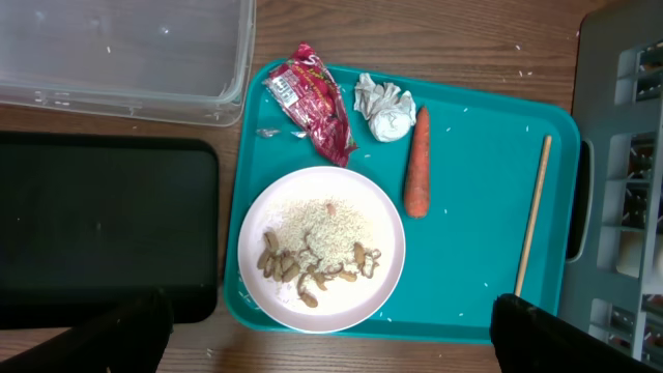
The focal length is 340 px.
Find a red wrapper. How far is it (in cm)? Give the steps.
Position in the image: (303, 86)
Edge pixels: (284, 62), (353, 150)
Span in pixels = √((353 − 284)² + (150 − 62)²) = 112 px
True span ≈ 11.9 cm
Distance from the camera = focal length × true span ÷ span in pixels = 340 × 11.9 ÷ 112 = 36.1 cm
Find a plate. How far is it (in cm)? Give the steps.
Position in the image: (353, 299)
Edge pixels: (238, 249), (404, 249)
Span in pixels = 404 − 238 = 166 px
True span ≈ 18.7 cm
Distance from the camera = focal length × true span ÷ span in pixels = 340 × 18.7 ÷ 166 = 38.3 cm
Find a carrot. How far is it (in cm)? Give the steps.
Position in the image: (418, 181)
Edge pixels: (416, 118), (416, 218)
Span in pixels = 218 − 118 = 100 px
True span ≈ 11.6 cm
Distance from the camera = focal length × true span ÷ span in pixels = 340 × 11.6 ÷ 100 = 39.4 cm
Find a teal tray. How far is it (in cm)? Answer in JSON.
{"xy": [466, 239], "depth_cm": 41.7}
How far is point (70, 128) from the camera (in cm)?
35.1
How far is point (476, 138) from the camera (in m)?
0.415
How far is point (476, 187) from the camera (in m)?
0.417
